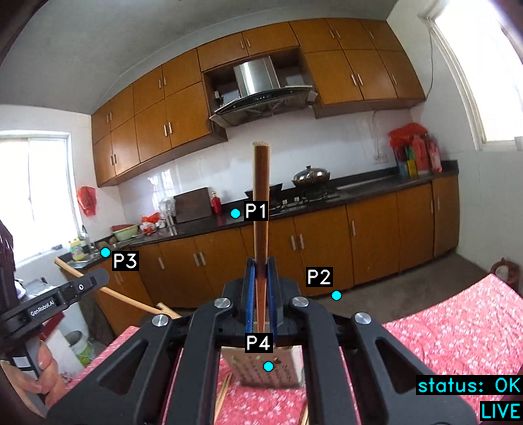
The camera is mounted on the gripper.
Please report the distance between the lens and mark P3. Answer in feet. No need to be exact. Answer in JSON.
{"value_ft": 5}

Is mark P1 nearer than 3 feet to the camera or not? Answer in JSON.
{"value": false}

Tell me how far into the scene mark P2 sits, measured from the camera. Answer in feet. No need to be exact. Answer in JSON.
{"value_ft": 5}

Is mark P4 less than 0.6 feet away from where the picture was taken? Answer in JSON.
{"value": false}

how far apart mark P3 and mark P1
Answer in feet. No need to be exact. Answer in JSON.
{"value_ft": 4}

